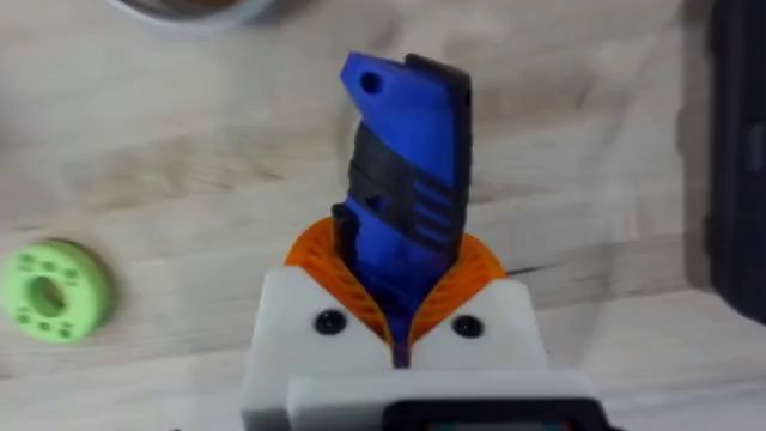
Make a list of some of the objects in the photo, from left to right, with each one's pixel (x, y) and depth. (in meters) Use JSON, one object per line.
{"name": "green ring", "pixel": [54, 291], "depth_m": 0.387}
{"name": "black plastic case", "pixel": [736, 224], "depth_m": 0.279}

